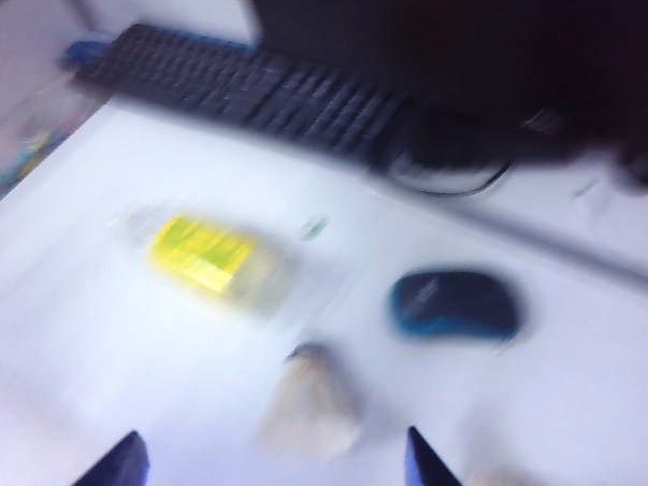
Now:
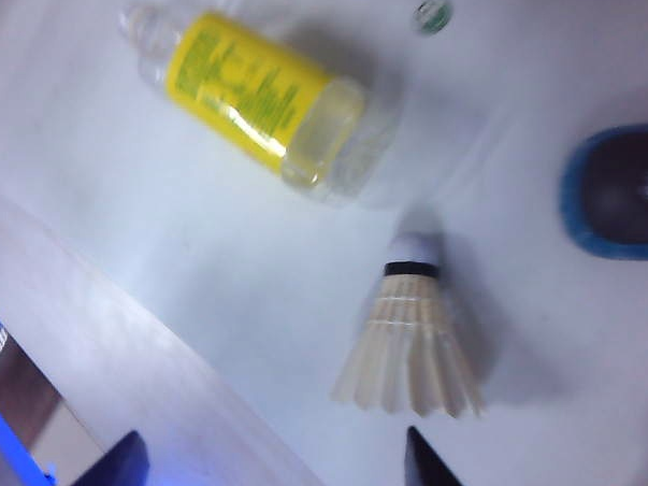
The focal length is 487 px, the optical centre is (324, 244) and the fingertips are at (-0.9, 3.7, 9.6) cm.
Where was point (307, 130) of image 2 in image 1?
[243, 268]
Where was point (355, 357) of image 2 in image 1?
[273, 406]
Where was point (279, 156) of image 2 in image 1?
[225, 281]
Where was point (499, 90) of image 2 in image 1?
[353, 260]
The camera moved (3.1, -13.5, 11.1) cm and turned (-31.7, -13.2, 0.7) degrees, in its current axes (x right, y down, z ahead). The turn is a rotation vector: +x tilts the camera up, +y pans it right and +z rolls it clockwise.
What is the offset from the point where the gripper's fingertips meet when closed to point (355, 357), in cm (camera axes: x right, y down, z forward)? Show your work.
In image 1: (273, 406)
Lens distortion: small
Corrected for the turn = (273, 406) rotated by (31.7, 13.2, -0.7) degrees = (389, 128)
Disparity in y = 128 − 357 = -229 px
Pixels from centre = 128 − 244 = -116 px
Depth = (focal length × move down − pixels from centre × move ahead) ÷ disparity = (487 × (-13.5) − (-116) × 11.1) ÷ (-229) = (-6574.5 − (-1287.6)) ÷ (-229) = -5286.9 ÷ (-229) = 23.1 cm
Right of the camera = (x − centre x) × depth ÷ focal length = (355 − 324) × 23.1 ÷ 487 = 1.5 cm
Down from the camera = (y − centre y) × depth ÷ focal length = (357 − 244) × 23.1 ÷ 487 = 5.4 cm
Offset = (right, down, depth) − fingertips = (1.5, 5.4, 23.1) − (-0.9, 3.7, 9.6) = (2.4, 1.7, 13.5) cm
Between the fingers? no
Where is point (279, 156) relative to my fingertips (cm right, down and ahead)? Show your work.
In image 1: (225, 281)
Lens distortion: small
Corrected for the turn = (225, 281) rotated by (31.7, 13.2, -0.7) degrees = (335, -6)
Disparity in y = -6 − 156 = -162 px
Pixels from centre = -6 − 244 = -250 px
Depth = (focal length × move down − pixels from centre × move ahead) ÷ disparity = (487 × (-13.5) − (-250) × 11.1) ÷ (-162) = (-6574.5 − (-2775)) ÷ (-162) = -3799.5 ÷ (-162) = 23.5 cm
Right of the camera = (x − centre x) × depth ÷ focal length = (279 − 324) × 23.5 ÷ 487 = -2.2 cm
Down from the camera = (y − centre y) × depth ÷ focal length = (156 − 244) × 23.5 ÷ 487 = -4.2 cm
Offset = (right, down, depth) − fingertips = (-2.2, -4.2, 23.5) − (-0.9, 3.7, 9.6) = (-1.3, -7.9, 13.9) cm
Between the fingers? no
